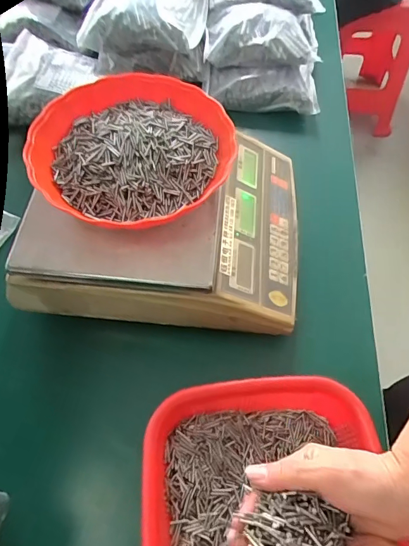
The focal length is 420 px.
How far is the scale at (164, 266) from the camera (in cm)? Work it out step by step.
Endpoints: (7, 256), (298, 254)
Physical size: about 34.7 cm
Apparent size = sqrt((298 - 7)^2 + (256 - 254)^2) = 291 px
Distance from the camera = focal length * physical size / apparent size = 420 * 34.7 / 291 = 50.1 cm
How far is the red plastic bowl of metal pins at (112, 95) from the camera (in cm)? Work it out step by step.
Endpoints: (22, 151), (237, 151)
Physical size: about 23.5 cm
Apparent size = 237 - 22 = 215 px
Distance from the camera = focal length * physical size / apparent size = 420 * 23.5 / 215 = 45.9 cm
